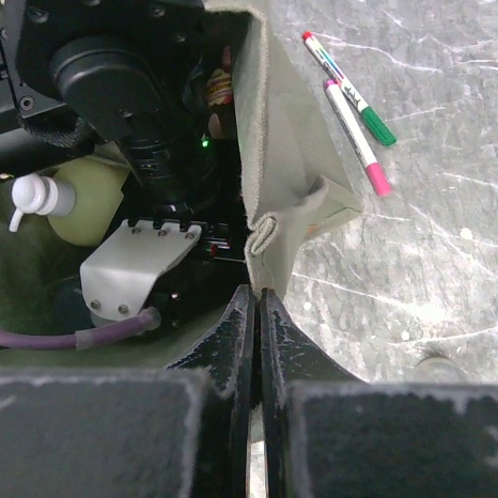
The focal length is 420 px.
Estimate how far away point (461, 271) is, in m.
0.37
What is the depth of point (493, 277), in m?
0.36
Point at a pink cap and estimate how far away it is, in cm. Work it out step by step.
Location: (375, 174)
Opposite edges: (371, 165), (386, 194)
Size in pixels = sqrt((386 - 371)^2 + (194 - 165)^2) = 33 px
True size: about 3.1 cm
Depth = focal length * true size / size in pixels = 420 * 3.1 / 33 = 39.5 cm
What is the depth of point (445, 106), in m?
0.38
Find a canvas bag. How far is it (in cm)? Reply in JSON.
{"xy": [10, 263], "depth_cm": 31.0}
